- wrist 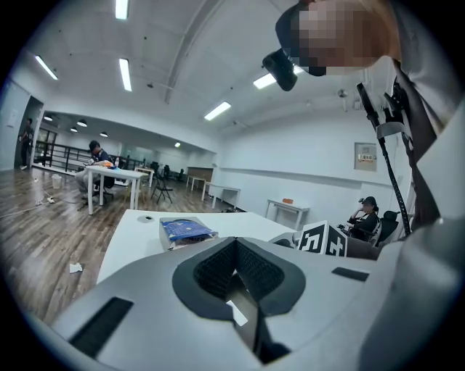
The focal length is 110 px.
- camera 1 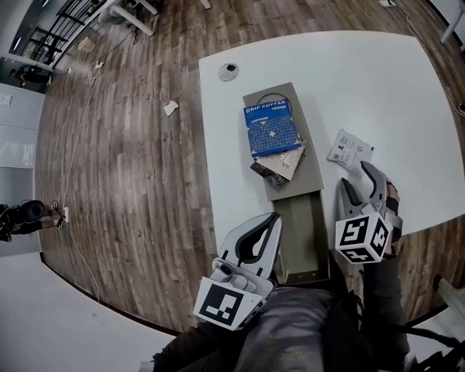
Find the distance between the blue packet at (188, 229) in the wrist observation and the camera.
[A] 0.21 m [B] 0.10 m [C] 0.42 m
A
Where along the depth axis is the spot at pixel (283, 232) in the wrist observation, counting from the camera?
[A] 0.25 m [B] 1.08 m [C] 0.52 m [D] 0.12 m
C
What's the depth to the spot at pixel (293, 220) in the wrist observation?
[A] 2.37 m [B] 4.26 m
A
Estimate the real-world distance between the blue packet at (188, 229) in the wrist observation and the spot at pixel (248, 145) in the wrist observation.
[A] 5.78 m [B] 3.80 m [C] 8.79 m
B
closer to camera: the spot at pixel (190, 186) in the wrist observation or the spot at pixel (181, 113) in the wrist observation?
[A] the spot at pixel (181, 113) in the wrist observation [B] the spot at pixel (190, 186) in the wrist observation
A
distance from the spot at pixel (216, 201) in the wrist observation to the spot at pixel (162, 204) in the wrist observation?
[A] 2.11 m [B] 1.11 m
A
